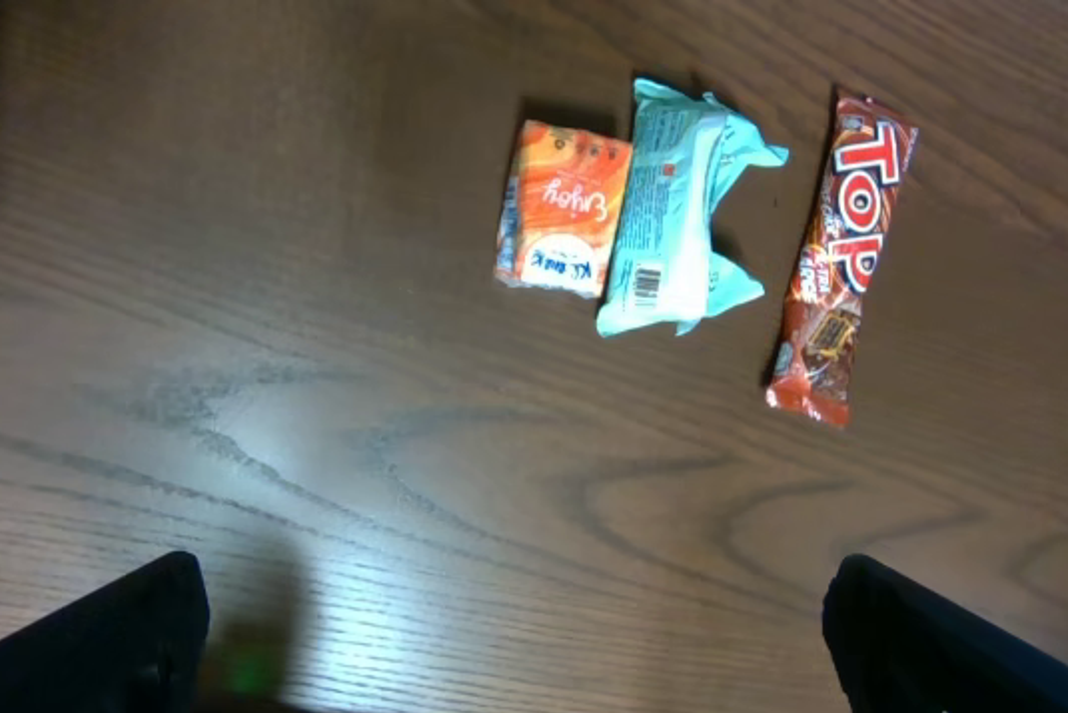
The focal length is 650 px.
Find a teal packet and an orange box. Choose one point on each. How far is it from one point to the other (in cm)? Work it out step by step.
Teal packet: at (675, 282), depth: about 31.4 cm
Orange box: at (569, 176), depth: about 29.7 cm
Difference in the image plane: about 7.0 cm
Depth difference = 31.4 - 29.7 = 1.7 cm
Total distance = sqrt(difference in the image plane^2 + depth difference^2) = sqrt(7.0^2 + 1.7^2) = 7.2 cm
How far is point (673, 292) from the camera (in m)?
0.32
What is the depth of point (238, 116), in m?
0.29
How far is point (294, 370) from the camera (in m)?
0.32
